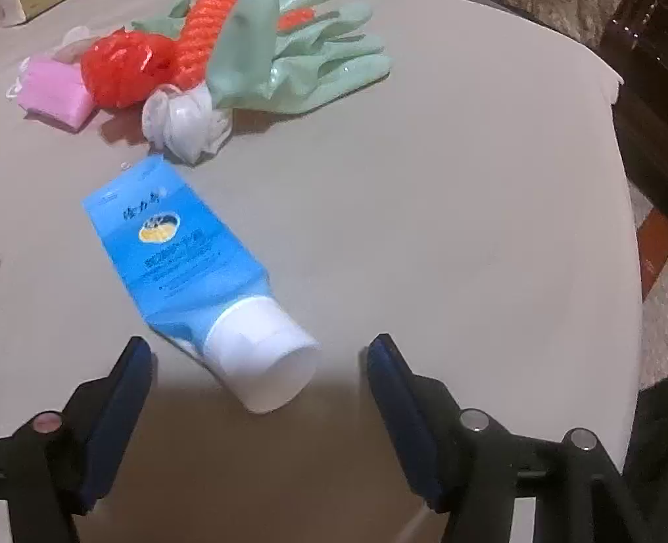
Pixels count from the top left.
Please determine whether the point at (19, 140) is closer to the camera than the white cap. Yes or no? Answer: No.
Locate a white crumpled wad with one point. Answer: (187, 118)
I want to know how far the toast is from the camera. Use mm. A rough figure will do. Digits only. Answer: Toast not found.
